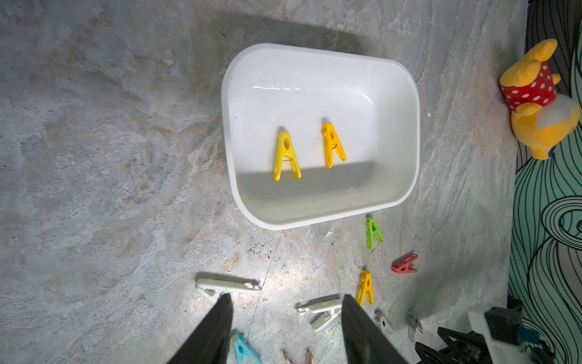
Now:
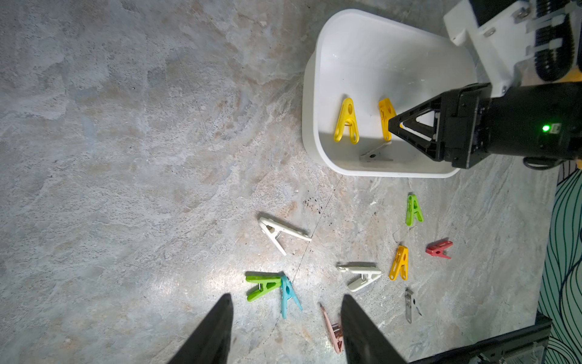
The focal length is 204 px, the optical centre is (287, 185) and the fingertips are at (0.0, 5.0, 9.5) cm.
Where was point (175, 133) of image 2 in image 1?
[73, 208]
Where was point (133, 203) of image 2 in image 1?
[29, 301]
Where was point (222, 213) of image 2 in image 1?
[150, 285]
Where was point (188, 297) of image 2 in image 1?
out of view
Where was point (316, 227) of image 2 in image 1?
[267, 273]
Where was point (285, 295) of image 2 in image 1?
[240, 355]
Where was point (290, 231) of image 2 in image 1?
[234, 288]
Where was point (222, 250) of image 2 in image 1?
[157, 324]
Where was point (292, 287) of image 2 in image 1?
[246, 344]
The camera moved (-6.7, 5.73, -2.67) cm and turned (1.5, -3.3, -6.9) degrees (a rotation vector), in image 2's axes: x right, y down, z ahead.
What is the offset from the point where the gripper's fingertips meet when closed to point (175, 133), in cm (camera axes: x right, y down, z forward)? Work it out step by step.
Match in image 1: (73, 208)
Lens distortion: small
Corrected for the turn = (73, 208) rotated by (-1.5, 3.3, 6.9) degrees = (95, 188)
Disparity in x = 95 - 175 = -80 px
Pixels from centre = 95 - 287 = -192 px
Depth = (focal length * move right - pixels from centre * move ahead) / disparity = (204 * (-6.7) - (-192) * (-2.67)) / (-80) = (-1366.8 - 512.64) / (-80) = -1879.44 / (-80) = 23.5 cm
Right of the camera: about -12.8 cm
Down from the camera: about -5.6 cm
From the fingertips = (right, down, depth) - fingertips = (-12.8, -5.6, 23.5) - (0.0, 5.0, 9.5) = (-12.8, -10.6, 14.0) cm
Would the fingertips close on that exact spot? no
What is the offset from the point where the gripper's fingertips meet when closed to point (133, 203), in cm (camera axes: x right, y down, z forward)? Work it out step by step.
Match in image 1: (29, 301)
Lens distortion: small
Corrected for the turn = (29, 301) rotated by (-1.5, 3.3, 6.9) degrees = (43, 270)
Disparity in x = 43 - 133 = -90 px
Pixels from centre = 43 - 287 = -244 px
Depth = (focal length * move right - pixels from centre * move ahead) / disparity = (204 * (-6.7) - (-244) * (-2.67)) / (-90) = (-1366.8 - 651.48) / (-90) = -2018.28 / (-90) = 22.4 cm
Right of the camera: about -16.9 cm
Down from the camera: about 1.8 cm
From the fingertips = (right, down, depth) - fingertips = (-16.9, 1.8, 22.4) - (0.0, 5.0, 9.5) = (-16.9, -3.2, 12.9) cm
Would the fingertips close on that exact spot? no
